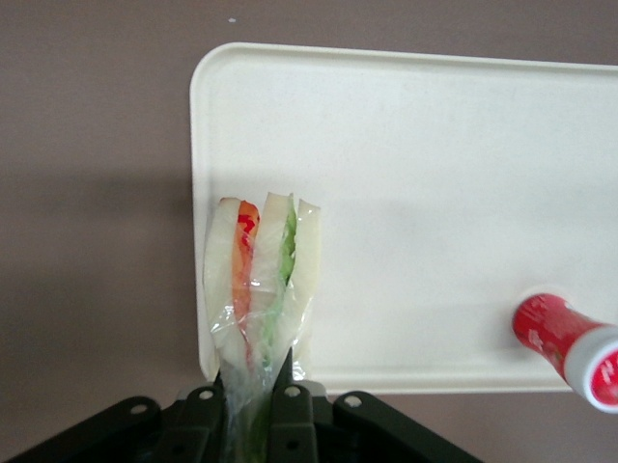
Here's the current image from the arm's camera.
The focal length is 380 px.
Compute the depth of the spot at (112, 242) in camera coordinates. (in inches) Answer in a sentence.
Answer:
The depth of the spot at (112, 242) is 11.4 inches.
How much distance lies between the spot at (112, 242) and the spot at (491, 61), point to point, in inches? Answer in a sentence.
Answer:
The 3D distance between the spot at (112, 242) and the spot at (491, 61) comes to 12.5 inches.
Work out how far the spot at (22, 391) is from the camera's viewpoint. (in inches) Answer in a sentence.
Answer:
The camera sees the spot at (22, 391) at a depth of 12.4 inches.
